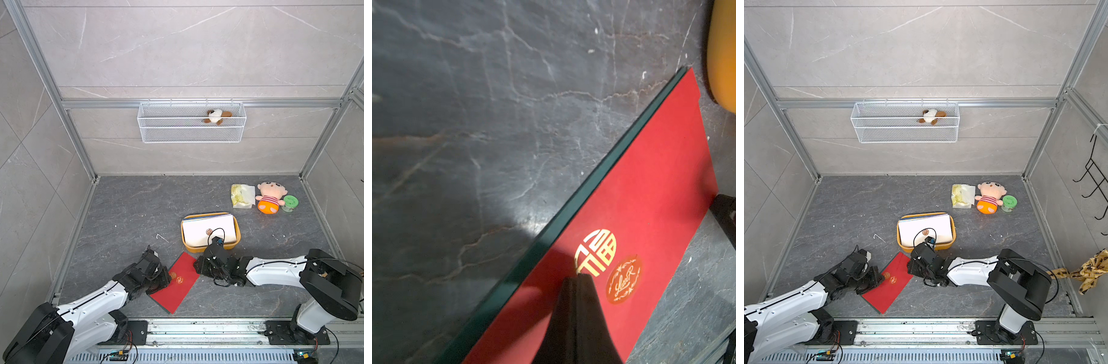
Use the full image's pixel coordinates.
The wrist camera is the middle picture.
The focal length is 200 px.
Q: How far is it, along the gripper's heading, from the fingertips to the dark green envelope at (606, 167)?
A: 2.6 cm
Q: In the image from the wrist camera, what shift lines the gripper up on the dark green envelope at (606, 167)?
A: right 1.4 cm / up 4.7 cm
